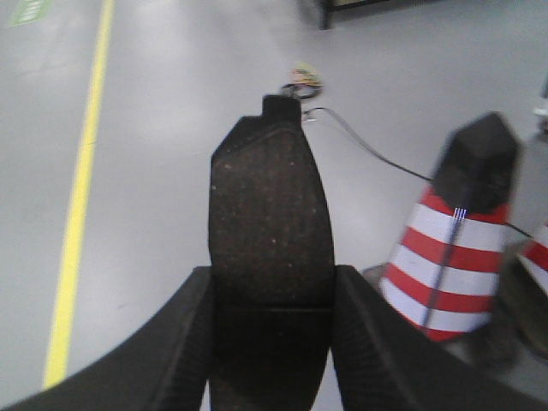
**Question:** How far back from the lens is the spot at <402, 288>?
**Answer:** 1058 millimeters

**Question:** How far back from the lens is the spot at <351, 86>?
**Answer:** 2156 millimeters

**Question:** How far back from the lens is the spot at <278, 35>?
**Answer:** 2675 millimeters

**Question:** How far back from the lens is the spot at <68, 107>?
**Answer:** 2277 millimeters

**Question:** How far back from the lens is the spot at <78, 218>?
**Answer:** 1636 millimeters

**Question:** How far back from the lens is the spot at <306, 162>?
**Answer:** 117 millimeters

